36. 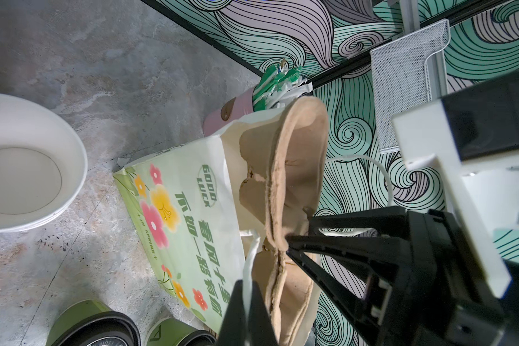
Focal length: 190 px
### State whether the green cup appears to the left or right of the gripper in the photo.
Left.

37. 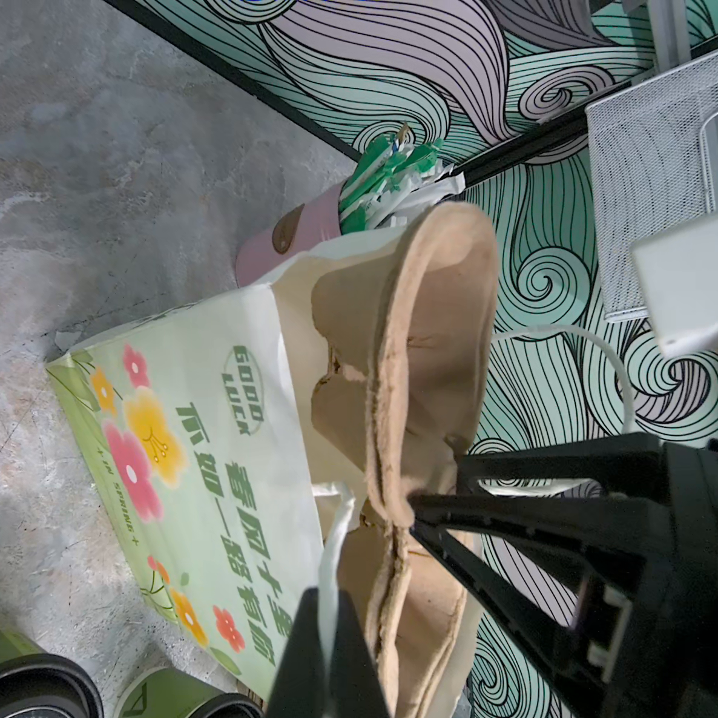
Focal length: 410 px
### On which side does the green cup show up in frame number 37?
Left.

